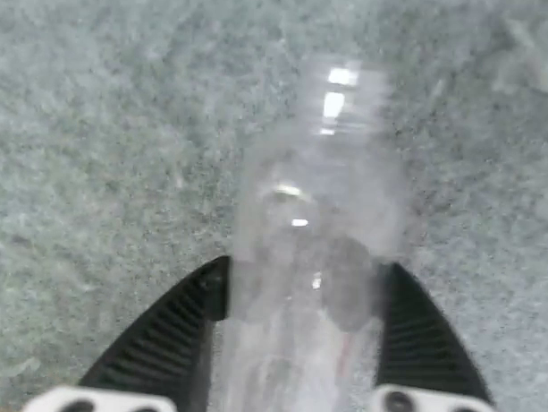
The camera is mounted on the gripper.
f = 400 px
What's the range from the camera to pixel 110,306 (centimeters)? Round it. 17cm
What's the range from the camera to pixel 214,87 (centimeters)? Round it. 14cm
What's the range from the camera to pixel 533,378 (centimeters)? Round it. 18cm
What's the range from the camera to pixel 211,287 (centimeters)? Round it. 12cm
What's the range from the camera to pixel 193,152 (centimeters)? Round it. 14cm
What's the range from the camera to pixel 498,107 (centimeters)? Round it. 14cm
